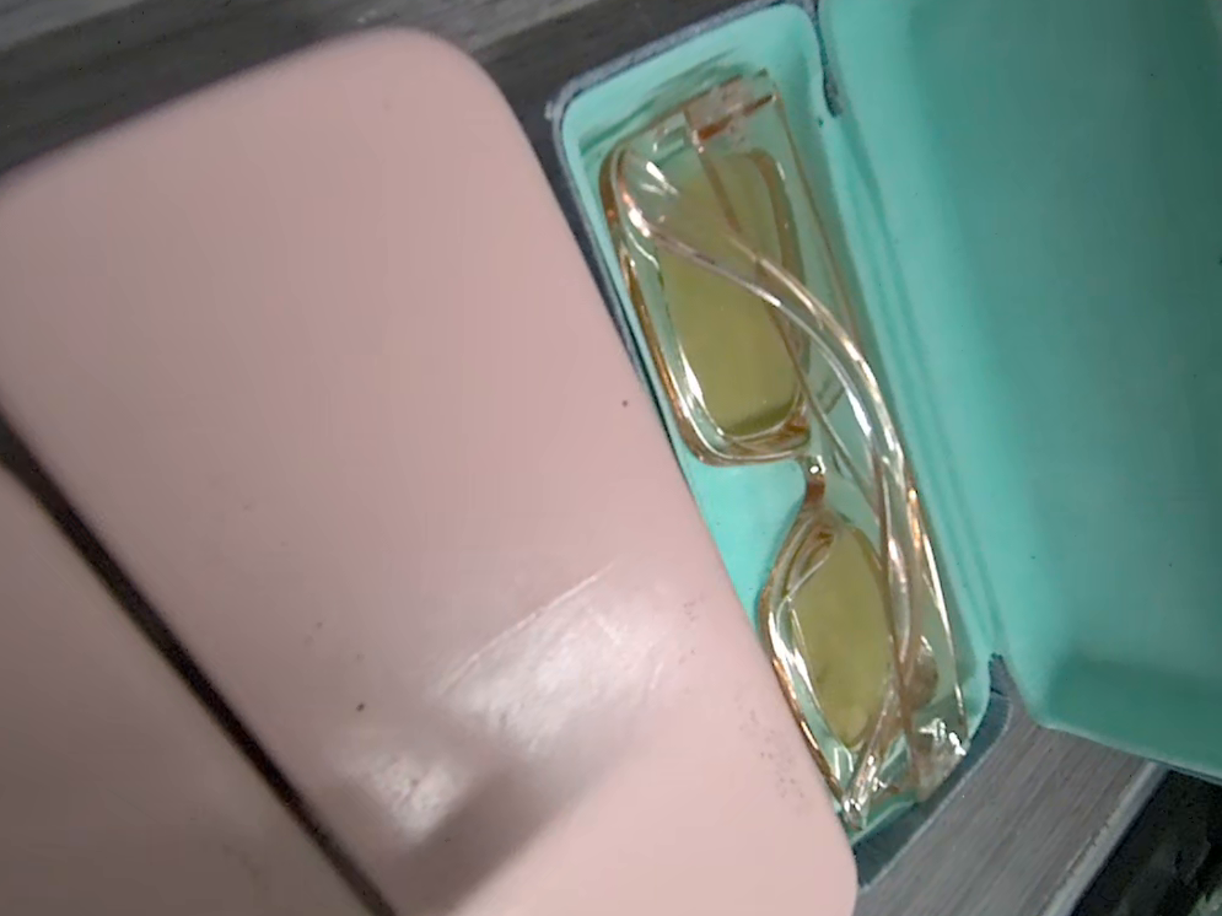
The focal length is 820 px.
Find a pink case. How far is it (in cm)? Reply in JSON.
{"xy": [278, 307], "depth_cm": 9.1}
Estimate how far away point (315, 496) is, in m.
0.095
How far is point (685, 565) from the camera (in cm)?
12.5
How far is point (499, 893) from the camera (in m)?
0.113
